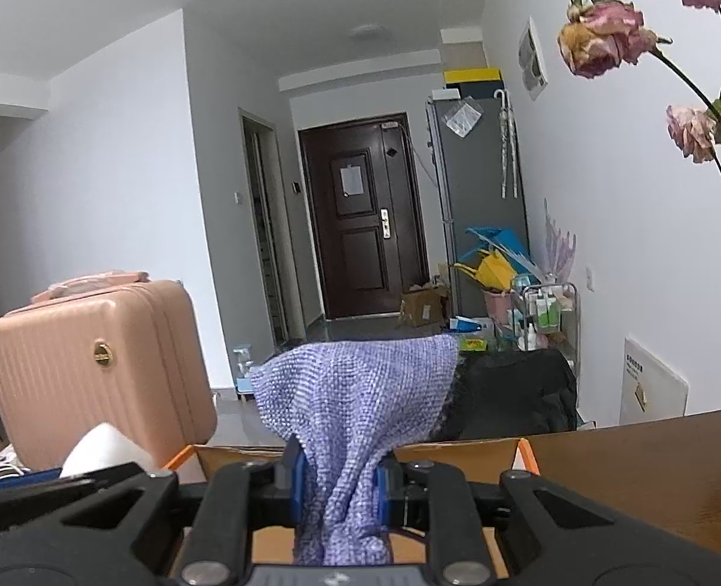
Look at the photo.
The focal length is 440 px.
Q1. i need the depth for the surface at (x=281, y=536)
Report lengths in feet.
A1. Roughly 1 ft

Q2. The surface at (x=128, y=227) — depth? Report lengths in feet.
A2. Roughly 9 ft

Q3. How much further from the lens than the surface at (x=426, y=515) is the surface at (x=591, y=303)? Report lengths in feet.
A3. Roughly 5 ft

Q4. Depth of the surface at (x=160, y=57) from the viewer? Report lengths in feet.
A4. Roughly 8 ft

